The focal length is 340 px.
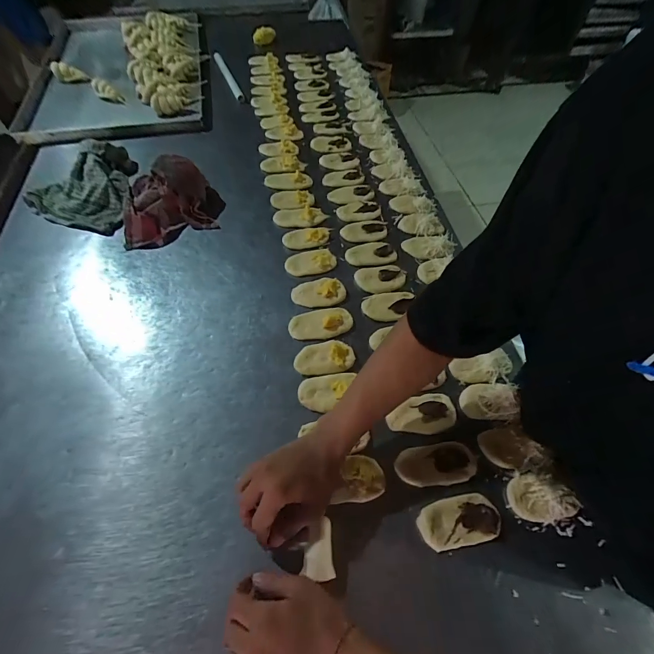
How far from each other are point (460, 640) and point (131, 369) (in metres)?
0.548

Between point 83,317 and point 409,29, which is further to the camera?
point 409,29

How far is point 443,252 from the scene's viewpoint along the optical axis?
65.0 centimetres

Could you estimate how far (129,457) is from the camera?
0.466 metres

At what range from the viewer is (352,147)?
839 mm

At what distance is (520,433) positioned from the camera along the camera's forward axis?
1.554 feet

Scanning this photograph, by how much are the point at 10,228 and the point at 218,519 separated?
0.710 m

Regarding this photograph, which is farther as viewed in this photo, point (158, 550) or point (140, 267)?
point (140, 267)

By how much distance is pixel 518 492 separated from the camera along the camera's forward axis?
435 millimetres

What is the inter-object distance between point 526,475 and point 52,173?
1028mm

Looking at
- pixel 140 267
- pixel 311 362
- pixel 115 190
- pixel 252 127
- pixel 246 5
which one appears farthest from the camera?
pixel 246 5

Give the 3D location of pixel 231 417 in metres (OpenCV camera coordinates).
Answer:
(-0.139, 0.132, 0.500)

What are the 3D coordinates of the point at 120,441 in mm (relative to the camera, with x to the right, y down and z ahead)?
(-286, 159, 478)

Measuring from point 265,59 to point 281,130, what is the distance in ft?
1.198

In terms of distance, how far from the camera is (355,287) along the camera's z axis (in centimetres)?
60.8

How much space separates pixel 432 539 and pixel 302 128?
915 mm

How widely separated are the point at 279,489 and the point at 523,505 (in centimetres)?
30.4

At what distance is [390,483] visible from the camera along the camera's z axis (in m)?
0.443

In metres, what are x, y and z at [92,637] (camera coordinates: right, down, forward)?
(-0.247, 0.327, 0.362)

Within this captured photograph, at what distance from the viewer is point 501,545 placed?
409 millimetres

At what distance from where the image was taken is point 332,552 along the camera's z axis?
0.396 metres

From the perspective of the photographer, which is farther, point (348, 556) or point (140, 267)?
point (140, 267)

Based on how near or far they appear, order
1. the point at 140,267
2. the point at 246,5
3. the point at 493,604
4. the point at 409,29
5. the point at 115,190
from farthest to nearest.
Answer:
the point at 409,29
the point at 246,5
the point at 115,190
the point at 140,267
the point at 493,604
